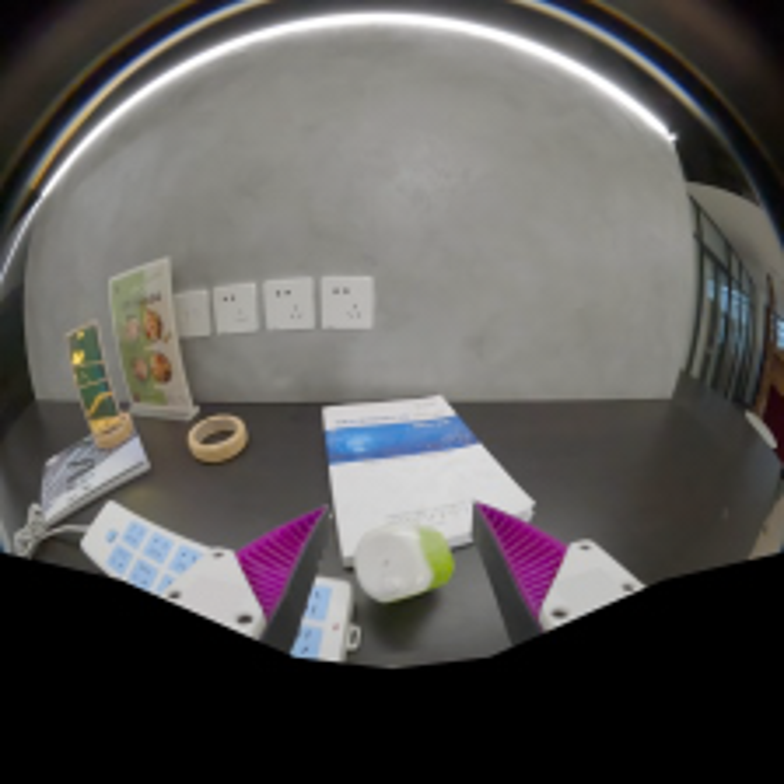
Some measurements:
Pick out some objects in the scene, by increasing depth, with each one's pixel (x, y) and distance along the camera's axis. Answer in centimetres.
1. white power strip: [327, 631]; 17.4 cm
2. white and green bottle: [397, 561]; 18.6 cm
3. white and blue book: [407, 460]; 39.8 cm
4. beige tape roll: [239, 439]; 42.2 cm
5. green menu sign: [145, 330]; 43.1 cm
6. white wall socket: [194, 313]; 47.9 cm
7. white wall socket: [236, 306]; 48.4 cm
8. white wall socket: [288, 302]; 49.1 cm
9. white wall socket: [348, 302]; 50.1 cm

